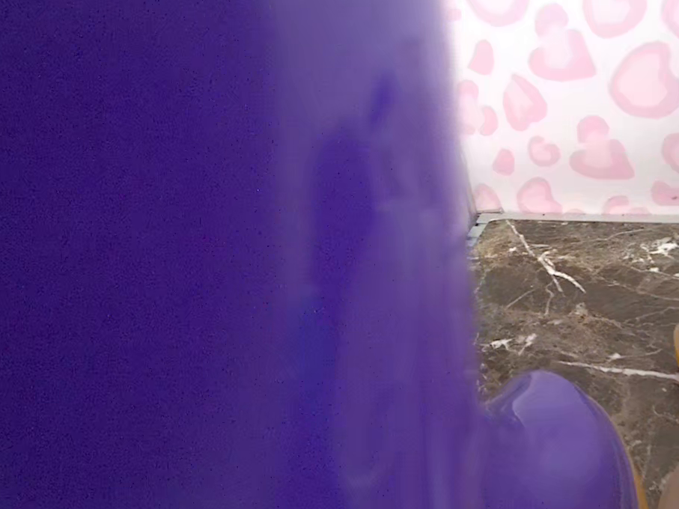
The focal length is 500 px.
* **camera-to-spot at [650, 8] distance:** 0.44 m
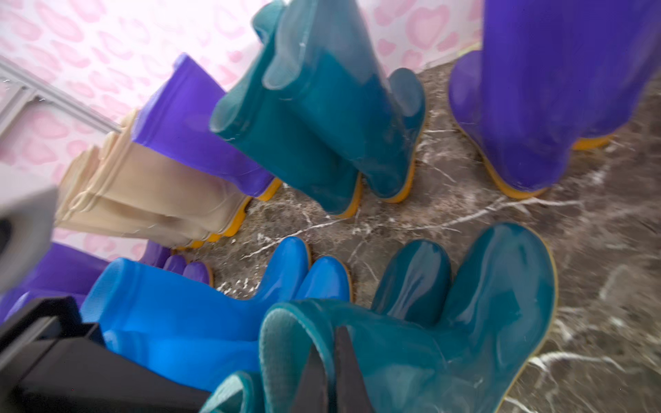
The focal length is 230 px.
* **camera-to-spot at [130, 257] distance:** 0.75 m
